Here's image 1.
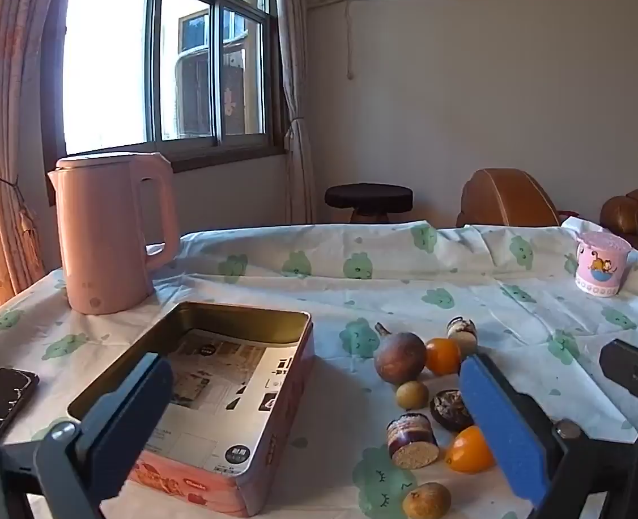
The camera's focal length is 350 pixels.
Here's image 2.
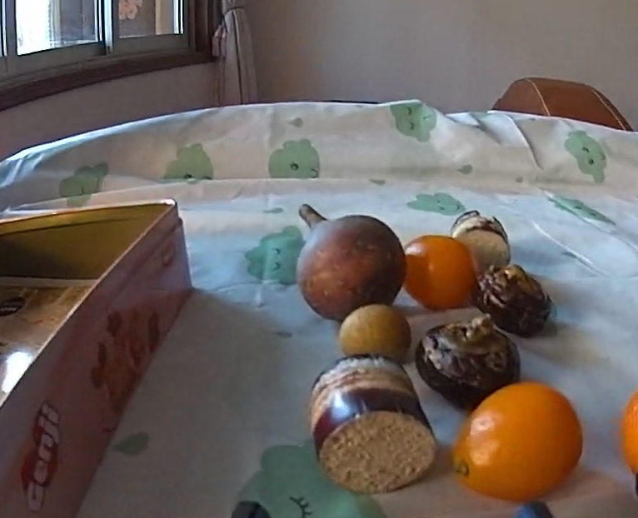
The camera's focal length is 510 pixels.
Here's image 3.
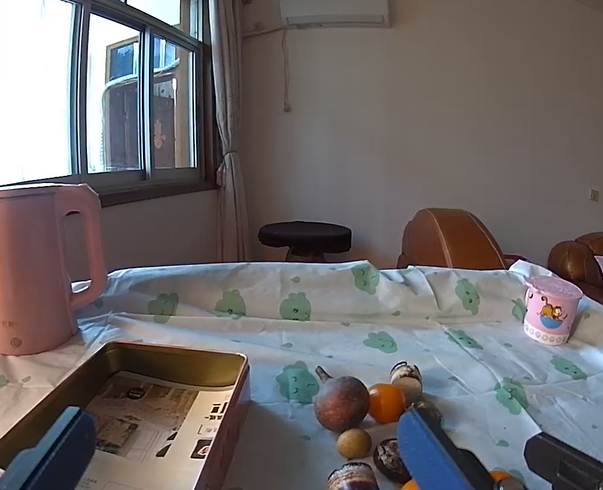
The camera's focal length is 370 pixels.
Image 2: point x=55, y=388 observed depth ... 0.135 m
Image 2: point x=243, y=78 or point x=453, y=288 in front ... Point x=453, y=288
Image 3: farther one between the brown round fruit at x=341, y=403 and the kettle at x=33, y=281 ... The kettle
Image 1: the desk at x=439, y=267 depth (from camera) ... 0.514 m
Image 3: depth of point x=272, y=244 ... 2.248 m
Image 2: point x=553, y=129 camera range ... 0.478 m
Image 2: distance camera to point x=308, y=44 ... 2.491 m
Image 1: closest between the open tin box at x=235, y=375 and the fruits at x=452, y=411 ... The fruits
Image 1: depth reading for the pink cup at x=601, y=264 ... 0.405 m
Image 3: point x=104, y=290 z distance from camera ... 0.446 m
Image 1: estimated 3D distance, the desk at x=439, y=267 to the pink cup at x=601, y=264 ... 0.276 m
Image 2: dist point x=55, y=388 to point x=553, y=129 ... 0.497 m
